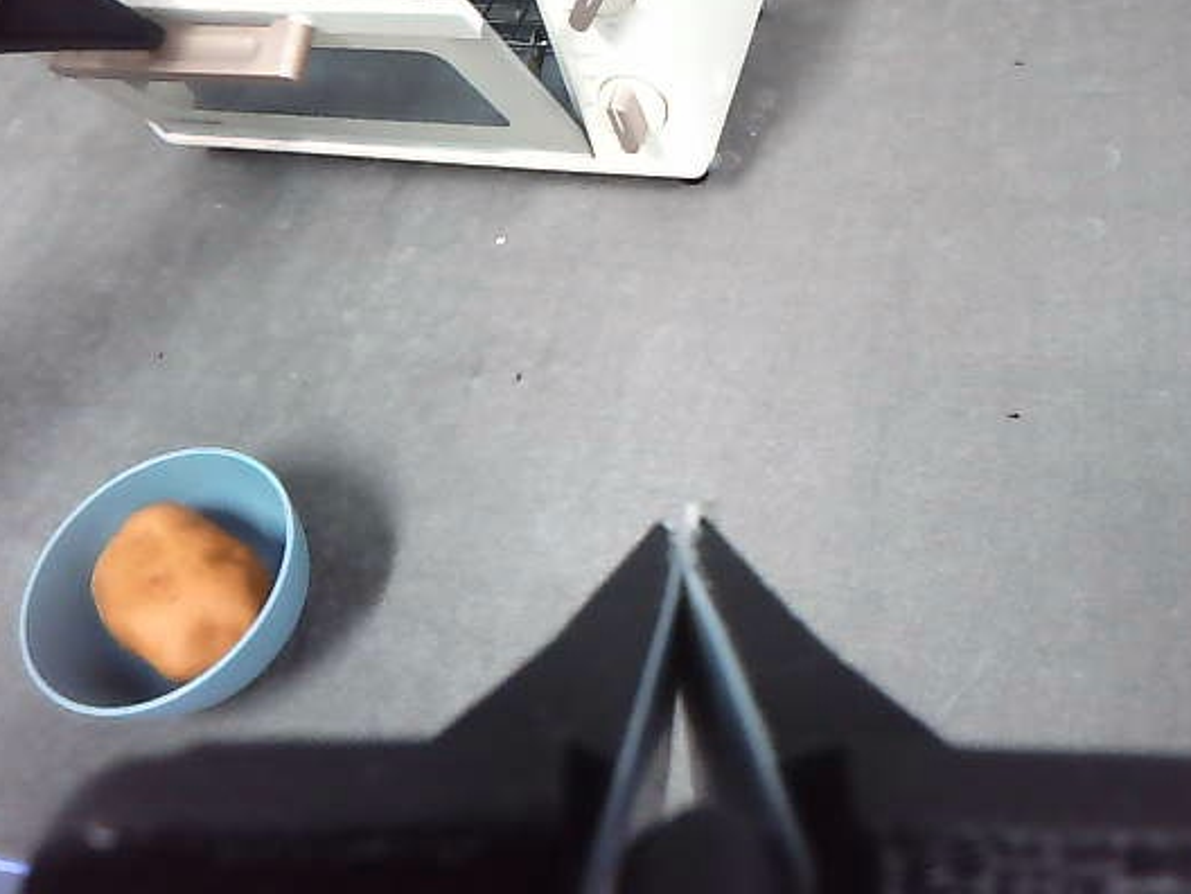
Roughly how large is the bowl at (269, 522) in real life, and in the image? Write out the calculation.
True size: about 11.9 cm
Edge pixels: (21, 600), (310, 568)
Size in pixels = sqrt((310 - 21)^2 + (600 - 568)^2) = 291 px
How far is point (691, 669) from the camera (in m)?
0.110
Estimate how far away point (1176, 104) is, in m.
0.571
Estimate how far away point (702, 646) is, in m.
0.103
